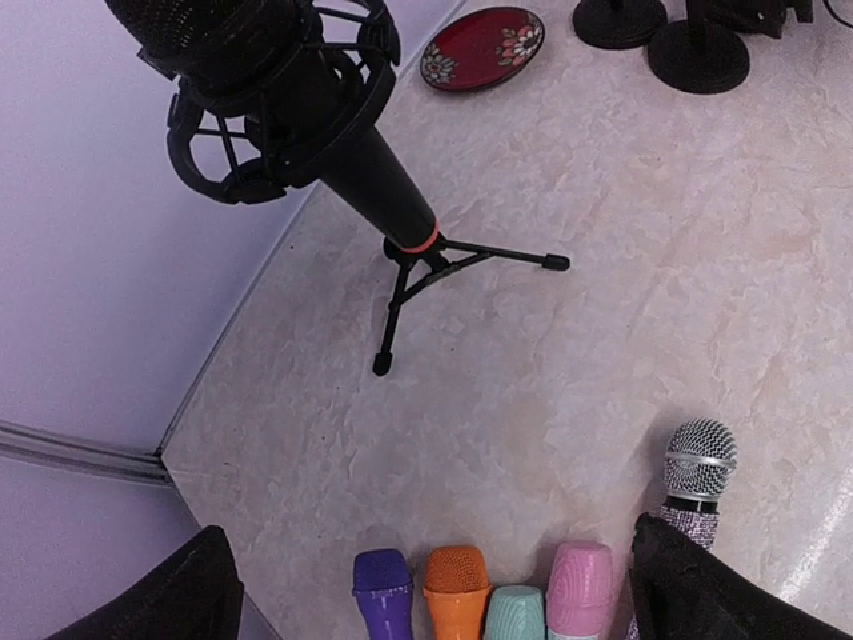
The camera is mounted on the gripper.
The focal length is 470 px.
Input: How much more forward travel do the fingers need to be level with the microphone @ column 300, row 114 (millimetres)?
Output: approx. 100 millimetres
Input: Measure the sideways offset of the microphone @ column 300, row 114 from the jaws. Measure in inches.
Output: left: 1.7 inches
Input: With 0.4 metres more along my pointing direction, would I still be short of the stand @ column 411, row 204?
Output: no
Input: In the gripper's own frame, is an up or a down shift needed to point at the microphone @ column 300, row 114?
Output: up
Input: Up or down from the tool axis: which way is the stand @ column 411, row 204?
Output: up
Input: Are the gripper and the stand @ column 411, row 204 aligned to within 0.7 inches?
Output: no
